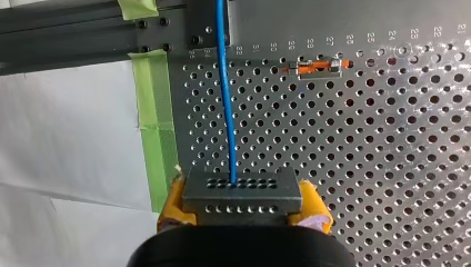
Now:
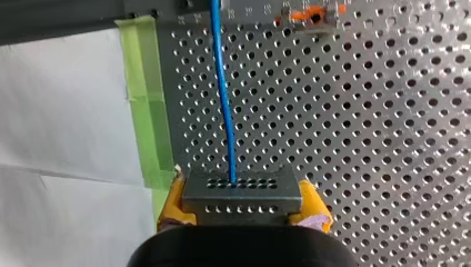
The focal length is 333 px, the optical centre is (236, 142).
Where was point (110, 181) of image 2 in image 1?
[119, 205]
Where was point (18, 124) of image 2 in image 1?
[29, 147]
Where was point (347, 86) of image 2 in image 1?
[349, 120]
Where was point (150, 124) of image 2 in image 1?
[159, 151]
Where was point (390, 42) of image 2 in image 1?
[391, 81]
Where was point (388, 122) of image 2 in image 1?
[389, 156]
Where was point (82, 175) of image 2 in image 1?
[91, 198]
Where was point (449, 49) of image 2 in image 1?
[447, 89]
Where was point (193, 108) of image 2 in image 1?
[202, 137]
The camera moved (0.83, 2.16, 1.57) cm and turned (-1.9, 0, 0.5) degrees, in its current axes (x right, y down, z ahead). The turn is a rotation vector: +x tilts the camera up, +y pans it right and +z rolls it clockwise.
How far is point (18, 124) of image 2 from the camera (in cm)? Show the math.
Match in image 1: (29, 147)
Lens distortion: small
Without the rotation = (29, 147) rotated by (1.9, 0, -0.5) degrees = (29, 138)
Parallax in y = 138 - 124 = 14 px
Pixels from centre = 138 - 142 = -4 px
Depth = (focal length × move down - pixels from centre × move ahead) / parallax = (333 × 2.16 - (-4) × 1.57) / 14 = (719.28 - (-6.28)) / 14 = 725.56 / 14 = 51.8 cm
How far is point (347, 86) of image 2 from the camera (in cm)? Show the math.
Match in image 1: (349, 120)
Lens distortion: small
Without the rotation = (349, 120) rotated by (1.9, 0, -0.5) degrees = (349, 108)
Parallax in y = 108 - 86 = 22 px
Pixels from centre = 108 - 142 = -34 px
Depth = (focal length × move down - pixels from centre × move ahead) / parallax = (333 × 2.16 - (-34) × 1.57) / 22 = (719.28 - (-53.38)) / 22 = 772.66 / 22 = 35.1 cm
